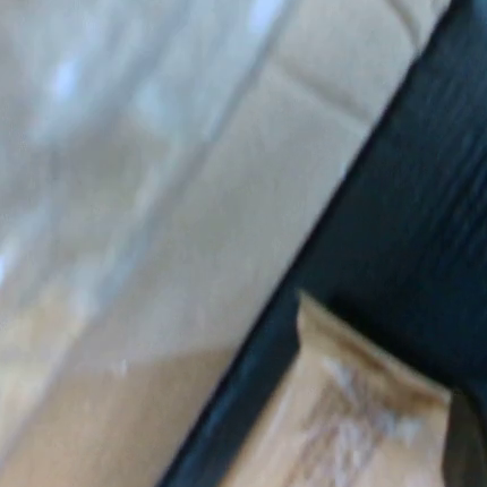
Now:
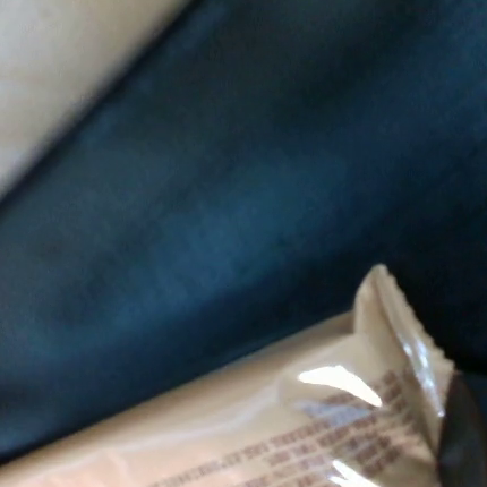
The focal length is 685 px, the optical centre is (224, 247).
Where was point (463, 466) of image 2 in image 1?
on the gripper
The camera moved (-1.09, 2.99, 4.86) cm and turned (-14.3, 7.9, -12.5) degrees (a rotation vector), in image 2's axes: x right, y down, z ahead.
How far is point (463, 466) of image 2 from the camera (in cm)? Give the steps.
Same point in image 1: it moves with the camera, so can't triangulate
Depth ≈ 10.5 cm
